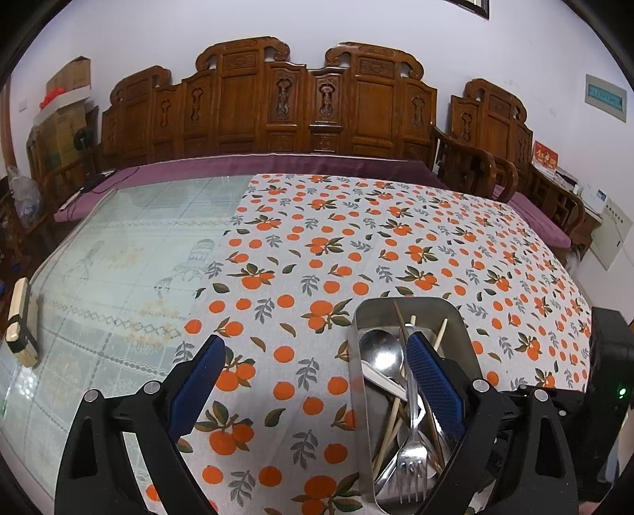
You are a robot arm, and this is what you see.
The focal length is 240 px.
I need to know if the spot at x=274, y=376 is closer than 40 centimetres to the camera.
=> yes
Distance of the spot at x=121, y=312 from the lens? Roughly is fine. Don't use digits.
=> twenty-seven centimetres
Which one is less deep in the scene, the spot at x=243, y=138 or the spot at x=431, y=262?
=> the spot at x=431, y=262
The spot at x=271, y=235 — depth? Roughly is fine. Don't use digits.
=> forty centimetres
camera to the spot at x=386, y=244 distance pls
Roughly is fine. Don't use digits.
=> forty centimetres
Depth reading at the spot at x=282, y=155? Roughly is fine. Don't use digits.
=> one hundred six centimetres
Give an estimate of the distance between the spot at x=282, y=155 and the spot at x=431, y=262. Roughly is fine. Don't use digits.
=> ninety-three centimetres
